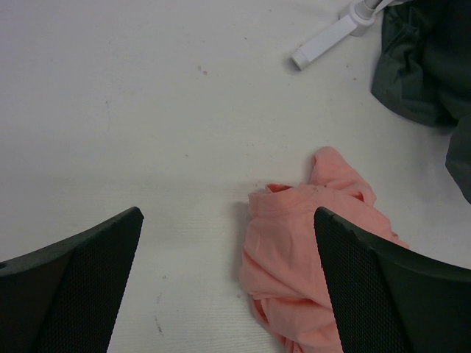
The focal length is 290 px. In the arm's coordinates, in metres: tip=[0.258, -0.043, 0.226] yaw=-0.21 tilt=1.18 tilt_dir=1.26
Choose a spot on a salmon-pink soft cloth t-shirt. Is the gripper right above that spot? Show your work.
Salmon-pink soft cloth t-shirt: at (282, 275)
Going straight down, the gripper lands at: (187, 254)
Gap right in the picture ~ 0.092 m
Gap up in the picture ~ -0.024 m
Picture right, in the arm's axes = (cos(yaw), sin(yaw)) = (cos(-0.21), sin(-0.21)) = (0.978, -0.208)
Picture up, in the arm's axes = (-sin(yaw), cos(yaw)) = (0.208, 0.978)
Move = gap right * picture right + gap up * picture up = 0.092 * (0.978, -0.208) + (-0.024) * (0.208, 0.978) = (0.085, -0.043) m
Target = tip + move = (0.258, -0.043) + (0.085, -0.043) = (0.343, -0.086) m
Length of the move = sqrt(0.085**2 + (-0.043)**2) = 0.095 m
Lined up (within 0.02 m)? 0.095 >= 0.02, so no
